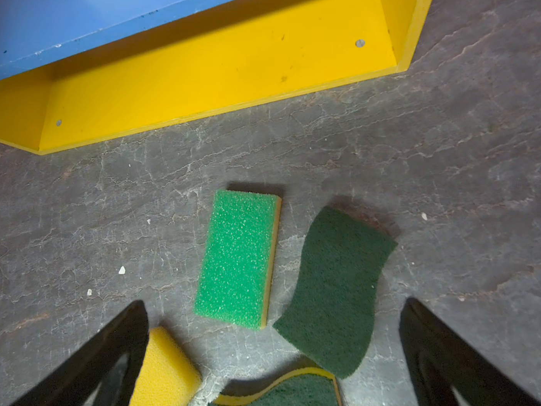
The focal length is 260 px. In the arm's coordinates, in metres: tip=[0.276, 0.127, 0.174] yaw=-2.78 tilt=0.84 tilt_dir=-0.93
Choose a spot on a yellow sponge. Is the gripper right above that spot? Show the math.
Yellow sponge: at (165, 372)
Where the gripper would land: (316, 286)
Offset right in the picture ≈ -0.139 m
Offset up in the picture ≈ -0.068 m
Picture right, in the arm's axes = (cos(yaw), sin(yaw)) = (cos(-2.78), sin(-2.78)) = (-0.935, -0.354)
Picture up, in the arm's axes = (-sin(yaw), cos(yaw)) = (0.354, -0.935)
Move = offset right × picture right + offset up × picture up = -0.139 × (-0.935, -0.354) + (-0.068) × (0.354, -0.935) = (0.106, 0.113) m
Target = tip + move = (0.276, 0.127) + (0.106, 0.113) = (0.382, 0.240) m
Length of the move = √(0.106² + 0.113²) = 0.155 m
Lined up (within 0.02 m)? 0.155 ≥ 0.02, so no
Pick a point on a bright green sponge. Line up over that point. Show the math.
Bright green sponge: at (239, 258)
Where the gripper would land: (316, 286)
Offset right in the picture ≈ -0.072 m
Offset up in the picture ≈ 0.022 m
Picture right, in the arm's axes = (cos(yaw), sin(yaw)) = (cos(-2.78), sin(-2.78)) = (-0.935, -0.354)
Picture up, in the arm's axes = (-sin(yaw), cos(yaw)) = (0.354, -0.935)
Move = offset right × picture right + offset up × picture up = -0.072 × (-0.935, -0.354) + 0.022 × (0.354, -0.935) = (0.075, 0.005) m
Target = tip + move = (0.276, 0.127) + (0.075, 0.005) = (0.351, 0.132) m
Length of the move = √(0.075² + 0.005²) = 0.075 m
Lined up already (within 0.02 m)? 0.075 ≥ 0.02, so no
